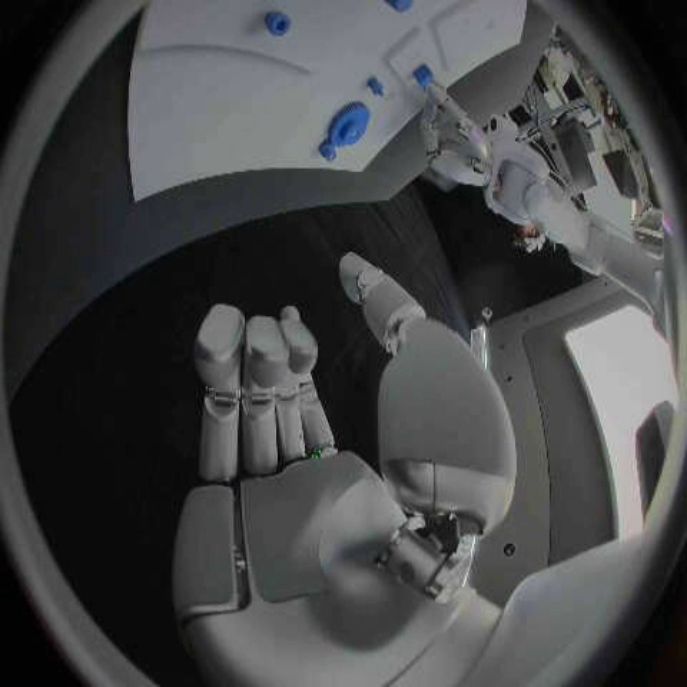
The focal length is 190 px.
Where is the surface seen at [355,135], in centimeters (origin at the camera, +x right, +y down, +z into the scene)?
(2.4, -22.2, 20.1)

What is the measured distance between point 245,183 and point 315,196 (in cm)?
20.0

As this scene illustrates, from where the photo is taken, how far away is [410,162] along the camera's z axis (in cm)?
46.7

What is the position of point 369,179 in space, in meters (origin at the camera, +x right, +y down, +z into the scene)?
(0.086, -0.349, 0.443)

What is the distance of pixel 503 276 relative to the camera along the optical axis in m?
2.356

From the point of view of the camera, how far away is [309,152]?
0.709 ft

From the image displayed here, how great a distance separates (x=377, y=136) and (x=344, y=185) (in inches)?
5.58

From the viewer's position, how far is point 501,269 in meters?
2.324

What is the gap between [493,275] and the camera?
7.982 ft

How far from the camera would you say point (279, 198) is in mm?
282

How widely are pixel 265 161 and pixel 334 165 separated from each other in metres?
0.147

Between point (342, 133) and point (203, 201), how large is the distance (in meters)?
0.182

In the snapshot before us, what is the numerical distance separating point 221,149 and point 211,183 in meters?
0.041

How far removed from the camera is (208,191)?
0.533ft

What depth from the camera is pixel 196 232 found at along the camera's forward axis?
0.204m

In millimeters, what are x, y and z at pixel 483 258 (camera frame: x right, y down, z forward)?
(2260, -1058, 2405)

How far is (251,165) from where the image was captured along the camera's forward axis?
0.174 meters
